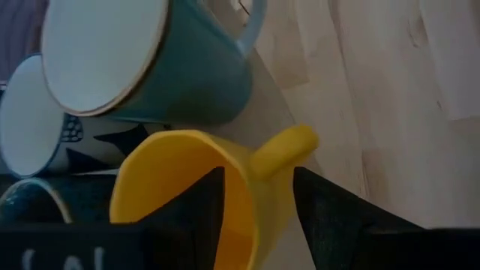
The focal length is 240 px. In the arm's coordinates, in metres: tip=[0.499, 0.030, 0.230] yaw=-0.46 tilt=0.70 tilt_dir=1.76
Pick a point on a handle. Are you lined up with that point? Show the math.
Handle: pixel (285, 146)
Spot straight below the gripper: (276, 179)
Gap right in the image ≈ 0.005 m
Gap up in the image ≈ 0.017 m
Image right, in the arm's axes = (cos(yaw), sin(yaw)) = (cos(-0.46), sin(-0.46)) = (0.896, -0.444)
Image up, in the arm's axes = (-sin(yaw), cos(yaw)) = (0.444, 0.896)
Move = gap right · image right + gap up · image up = 0.005 · (0.896, -0.444) + 0.017 · (0.444, 0.896) = (0.012, 0.013) m
Goal = tip + move = (0.499, 0.030) + (0.012, 0.013) = (0.511, 0.043) m
Distance to move = √(0.012² + 0.013²) = 0.018 m
Lined up (within 0.02 m)? 0.018 < 0.02, so yes
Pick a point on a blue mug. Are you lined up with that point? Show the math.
Blue mug: pixel (143, 68)
Spot straight below the gripper: (276, 179)
Gap right in the image ≈ -0.042 m
Gap up in the image ≈ 0.049 m
Image right, in the arm's axes = (cos(yaw), sin(yaw)) = (cos(-0.46), sin(-0.46)) = (0.896, -0.444)
Image up, in the arm's axes = (-sin(yaw), cos(yaw)) = (0.444, 0.896)
Move = gap right · image right + gap up · image up = -0.042 · (0.896, -0.444) + 0.049 · (0.444, 0.896) = (-0.016, 0.063) m
Goal = tip + move = (0.499, 0.030) + (-0.016, 0.063) = (0.483, 0.093) m
Distance to move = √((-0.016)² + 0.063²) = 0.065 m
Lined up (within 0.02 m)? 0.065 ≥ 0.02, so no
